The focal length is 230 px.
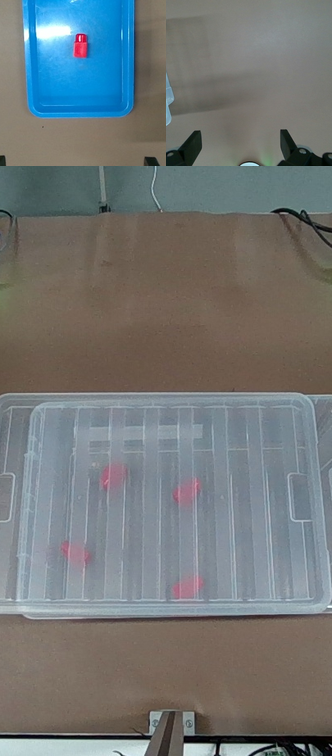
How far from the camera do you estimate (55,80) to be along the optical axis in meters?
0.60

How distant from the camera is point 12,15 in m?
0.59

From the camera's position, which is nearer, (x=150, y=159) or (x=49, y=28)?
(x=150, y=159)

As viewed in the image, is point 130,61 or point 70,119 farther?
point 70,119

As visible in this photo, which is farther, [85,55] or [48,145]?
[48,145]

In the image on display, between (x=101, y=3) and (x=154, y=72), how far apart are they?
21.8 cm

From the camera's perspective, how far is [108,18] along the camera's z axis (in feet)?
1.89

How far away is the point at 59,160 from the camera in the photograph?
640 millimetres

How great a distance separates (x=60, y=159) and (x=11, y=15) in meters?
0.40

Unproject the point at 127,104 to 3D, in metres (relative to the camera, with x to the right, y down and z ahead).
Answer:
(0.110, 0.054, 0.580)

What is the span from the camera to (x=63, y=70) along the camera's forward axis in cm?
60.1

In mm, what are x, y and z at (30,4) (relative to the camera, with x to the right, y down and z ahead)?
(-125, -190, 566)

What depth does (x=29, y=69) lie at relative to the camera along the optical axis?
0.58 m

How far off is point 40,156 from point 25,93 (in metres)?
0.18

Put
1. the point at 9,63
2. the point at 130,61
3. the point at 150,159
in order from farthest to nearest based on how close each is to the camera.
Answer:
the point at 9,63, the point at 130,61, the point at 150,159

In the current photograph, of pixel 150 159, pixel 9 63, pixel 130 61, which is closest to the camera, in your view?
pixel 150 159

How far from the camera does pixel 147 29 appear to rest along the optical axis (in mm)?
578

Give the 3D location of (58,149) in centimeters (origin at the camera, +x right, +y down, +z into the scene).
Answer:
(-6.5, 18.1, 63.5)

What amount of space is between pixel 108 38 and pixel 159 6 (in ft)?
0.48

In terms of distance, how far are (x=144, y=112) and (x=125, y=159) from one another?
0.458 feet

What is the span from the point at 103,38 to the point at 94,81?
0.11 m

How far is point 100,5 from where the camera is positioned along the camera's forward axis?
57.3 centimetres

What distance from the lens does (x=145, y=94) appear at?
602mm
